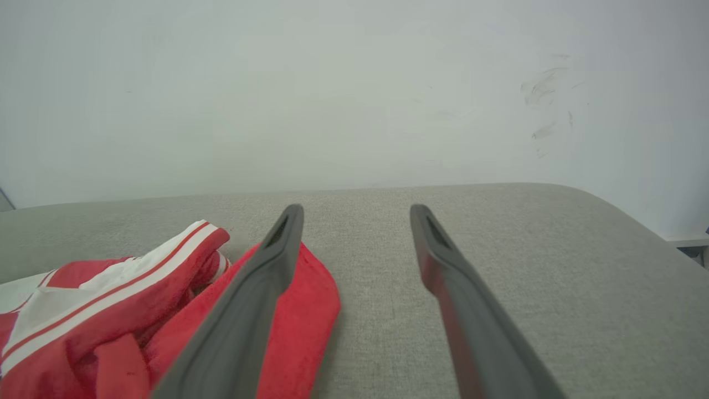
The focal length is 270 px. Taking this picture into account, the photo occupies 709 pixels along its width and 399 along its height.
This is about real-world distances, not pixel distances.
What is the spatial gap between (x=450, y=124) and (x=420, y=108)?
2.83 inches

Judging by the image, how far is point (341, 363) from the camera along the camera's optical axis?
185mm

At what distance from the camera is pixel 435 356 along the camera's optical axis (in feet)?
0.61

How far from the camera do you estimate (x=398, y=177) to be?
614mm

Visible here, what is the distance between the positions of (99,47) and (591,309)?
2.852 feet

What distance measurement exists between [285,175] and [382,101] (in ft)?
0.90

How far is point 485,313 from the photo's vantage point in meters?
0.06

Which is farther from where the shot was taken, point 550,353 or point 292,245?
point 550,353

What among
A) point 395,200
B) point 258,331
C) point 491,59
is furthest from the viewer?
point 491,59

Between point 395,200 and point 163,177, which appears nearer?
point 395,200

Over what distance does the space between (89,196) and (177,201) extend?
498 mm

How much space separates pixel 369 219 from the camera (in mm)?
337

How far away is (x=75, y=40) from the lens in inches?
20.37

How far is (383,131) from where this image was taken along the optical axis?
56.8cm

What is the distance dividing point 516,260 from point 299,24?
20.04 inches

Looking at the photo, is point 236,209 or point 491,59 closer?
point 236,209

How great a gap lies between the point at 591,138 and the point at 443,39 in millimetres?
379

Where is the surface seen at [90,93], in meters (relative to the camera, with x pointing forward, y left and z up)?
(0.566, 0.577, 0.225)

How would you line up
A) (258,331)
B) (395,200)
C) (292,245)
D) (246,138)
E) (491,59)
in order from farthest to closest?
(246,138)
(491,59)
(395,200)
(292,245)
(258,331)

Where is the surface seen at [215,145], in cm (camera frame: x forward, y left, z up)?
(60.4, 31.0, 11.4)

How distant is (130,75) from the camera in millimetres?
545

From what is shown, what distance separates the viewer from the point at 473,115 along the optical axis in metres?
0.54

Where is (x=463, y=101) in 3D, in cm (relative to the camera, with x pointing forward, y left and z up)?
(53.1, -22.0, 18.7)
